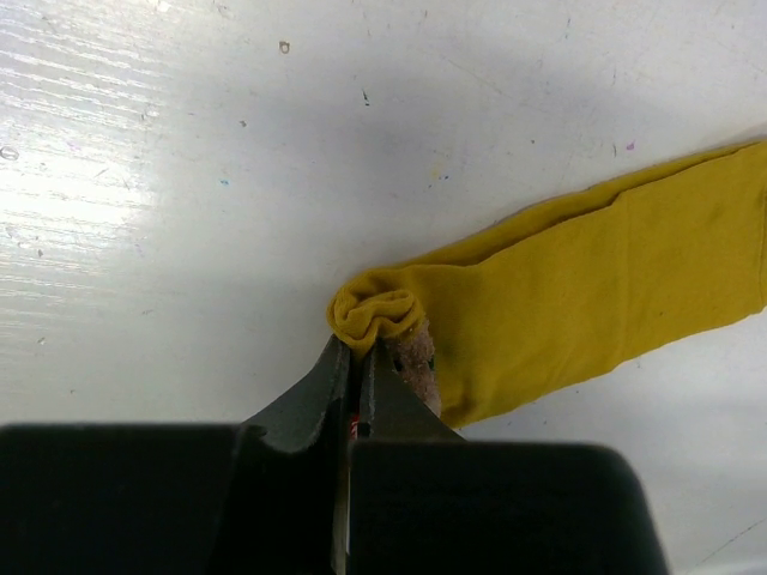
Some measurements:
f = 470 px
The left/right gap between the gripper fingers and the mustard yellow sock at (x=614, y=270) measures 10 centimetres to the right.
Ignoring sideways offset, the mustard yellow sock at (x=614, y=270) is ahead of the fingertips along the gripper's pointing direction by 4 centimetres.
